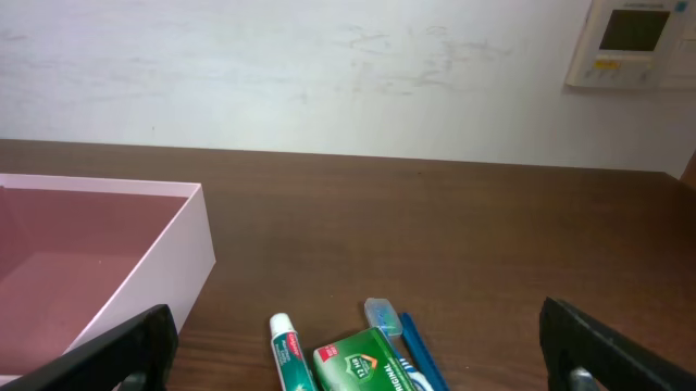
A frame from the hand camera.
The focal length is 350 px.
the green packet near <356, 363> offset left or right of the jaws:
0.7 cm right
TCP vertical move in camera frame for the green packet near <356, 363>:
down
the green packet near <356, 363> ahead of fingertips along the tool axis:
9.9 cm
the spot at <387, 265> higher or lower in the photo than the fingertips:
higher
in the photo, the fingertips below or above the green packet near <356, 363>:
above
